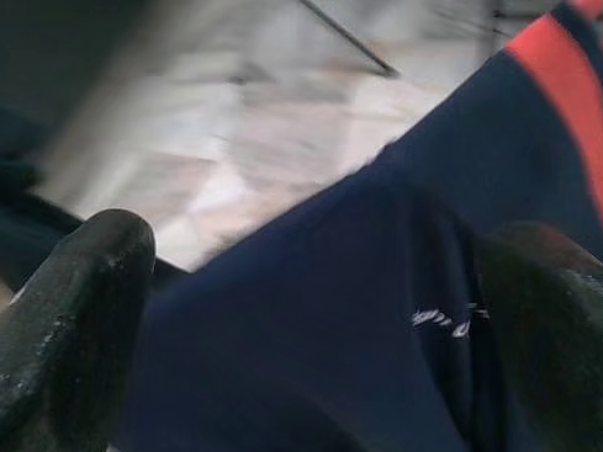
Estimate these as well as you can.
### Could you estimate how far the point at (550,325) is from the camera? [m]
Around 0.076 meters.

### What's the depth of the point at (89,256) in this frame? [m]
Around 0.074 meters.

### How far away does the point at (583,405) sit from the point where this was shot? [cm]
Around 6.7 centimeters.

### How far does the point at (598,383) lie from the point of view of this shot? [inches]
Around 2.6 inches.

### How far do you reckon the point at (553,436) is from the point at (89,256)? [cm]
Around 7.3 centimeters.

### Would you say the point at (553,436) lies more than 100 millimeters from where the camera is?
No.

